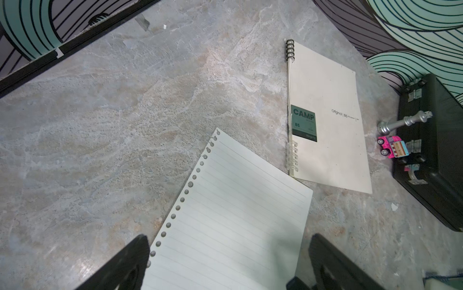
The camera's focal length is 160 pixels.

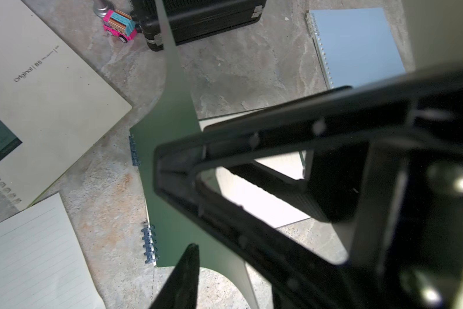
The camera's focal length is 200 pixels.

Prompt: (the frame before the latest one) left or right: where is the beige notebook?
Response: right

